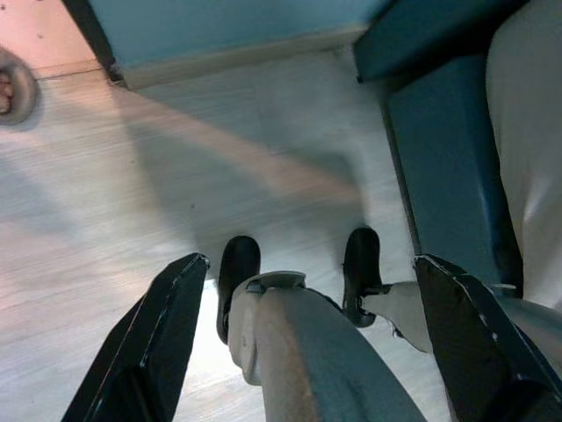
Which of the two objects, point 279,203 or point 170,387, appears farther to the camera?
point 279,203

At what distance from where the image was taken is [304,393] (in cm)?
16.1

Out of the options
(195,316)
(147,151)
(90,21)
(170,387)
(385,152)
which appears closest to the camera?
(170,387)

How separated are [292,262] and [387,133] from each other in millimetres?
322

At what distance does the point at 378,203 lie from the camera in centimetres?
71.6

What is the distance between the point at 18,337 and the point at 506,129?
2.556ft

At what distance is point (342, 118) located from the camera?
68.3cm

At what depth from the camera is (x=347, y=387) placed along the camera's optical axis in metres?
0.16

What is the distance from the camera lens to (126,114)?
1.912 feet

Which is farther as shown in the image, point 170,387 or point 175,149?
point 175,149

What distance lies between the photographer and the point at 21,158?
21.57 inches

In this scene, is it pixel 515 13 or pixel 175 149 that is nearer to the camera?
pixel 515 13

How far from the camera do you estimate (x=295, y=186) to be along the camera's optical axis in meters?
0.66

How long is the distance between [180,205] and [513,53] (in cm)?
52.6

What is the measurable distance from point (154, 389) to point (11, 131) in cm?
63.1

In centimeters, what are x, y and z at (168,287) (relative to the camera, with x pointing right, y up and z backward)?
(-2.8, -1.9, -8.7)

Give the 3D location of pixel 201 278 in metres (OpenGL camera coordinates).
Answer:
(-0.025, -0.021, -0.109)

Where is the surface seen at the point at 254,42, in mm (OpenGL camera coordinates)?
(-45, 255, -541)

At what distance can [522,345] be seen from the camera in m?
0.07

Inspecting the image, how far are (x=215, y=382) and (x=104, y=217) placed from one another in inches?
13.86

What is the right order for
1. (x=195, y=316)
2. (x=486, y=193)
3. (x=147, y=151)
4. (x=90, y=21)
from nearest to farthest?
(x=195, y=316), (x=90, y=21), (x=486, y=193), (x=147, y=151)

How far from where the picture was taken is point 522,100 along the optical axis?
0.44 meters

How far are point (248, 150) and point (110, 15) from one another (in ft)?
0.98
